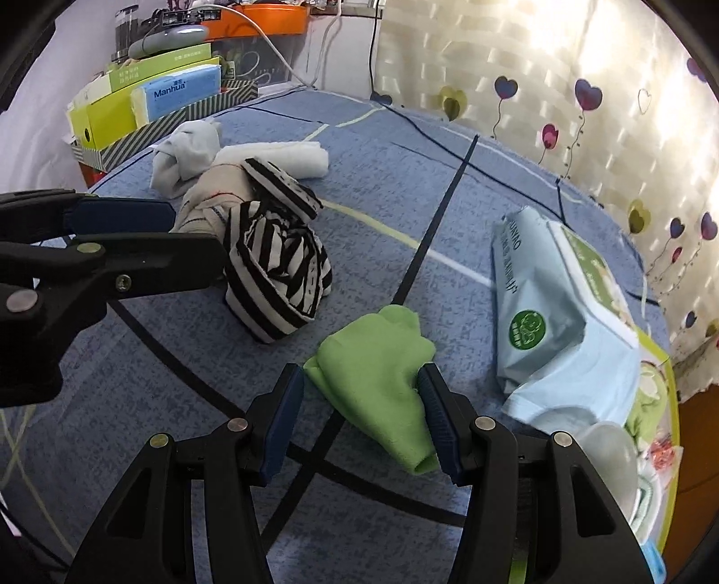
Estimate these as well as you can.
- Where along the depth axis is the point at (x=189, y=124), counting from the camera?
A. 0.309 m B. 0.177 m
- B.
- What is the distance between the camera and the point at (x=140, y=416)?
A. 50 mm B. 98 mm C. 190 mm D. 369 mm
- B.
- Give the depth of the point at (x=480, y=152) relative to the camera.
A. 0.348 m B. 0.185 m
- A.
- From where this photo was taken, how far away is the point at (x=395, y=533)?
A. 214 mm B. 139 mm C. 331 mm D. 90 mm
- D.
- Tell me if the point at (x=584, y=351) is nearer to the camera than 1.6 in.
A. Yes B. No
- B.
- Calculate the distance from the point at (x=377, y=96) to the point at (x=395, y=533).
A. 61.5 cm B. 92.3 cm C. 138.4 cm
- A.
